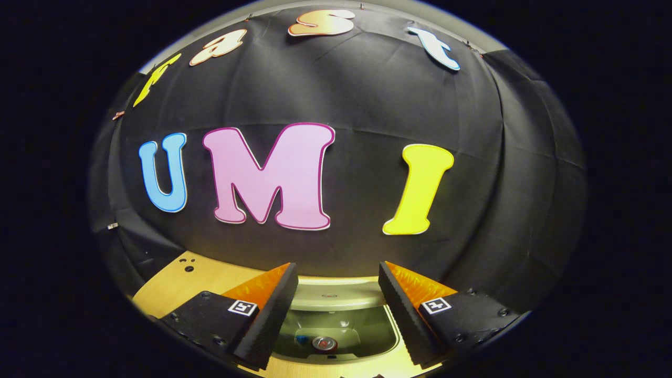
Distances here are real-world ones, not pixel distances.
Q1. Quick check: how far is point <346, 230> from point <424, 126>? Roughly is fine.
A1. 0.38 metres

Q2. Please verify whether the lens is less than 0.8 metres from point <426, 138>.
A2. yes

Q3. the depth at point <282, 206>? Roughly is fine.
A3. 0.42 metres

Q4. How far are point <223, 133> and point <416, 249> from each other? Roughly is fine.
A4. 0.69 metres

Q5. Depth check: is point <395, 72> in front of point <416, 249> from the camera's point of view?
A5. yes

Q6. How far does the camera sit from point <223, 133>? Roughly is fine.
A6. 0.33 metres

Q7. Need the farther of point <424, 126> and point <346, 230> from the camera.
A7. point <346, 230>

